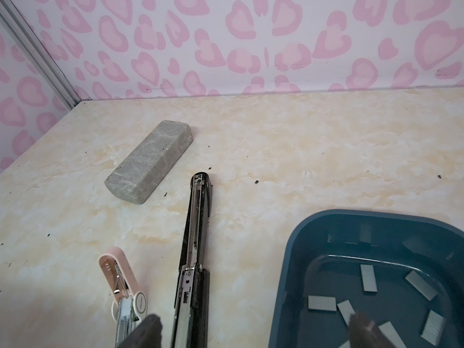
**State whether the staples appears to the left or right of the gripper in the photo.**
right

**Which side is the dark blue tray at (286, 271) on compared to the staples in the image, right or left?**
left

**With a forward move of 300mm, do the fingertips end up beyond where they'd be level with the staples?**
yes

